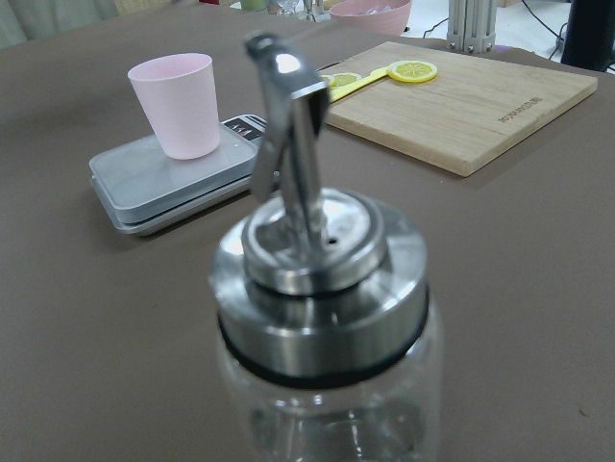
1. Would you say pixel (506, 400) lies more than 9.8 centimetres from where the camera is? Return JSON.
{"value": true}
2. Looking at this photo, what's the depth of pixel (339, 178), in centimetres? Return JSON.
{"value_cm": 44.4}
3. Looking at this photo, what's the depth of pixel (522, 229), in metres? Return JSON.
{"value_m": 0.345}
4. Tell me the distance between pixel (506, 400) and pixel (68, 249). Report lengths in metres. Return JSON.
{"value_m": 0.380}
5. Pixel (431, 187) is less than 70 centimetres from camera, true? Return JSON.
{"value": true}
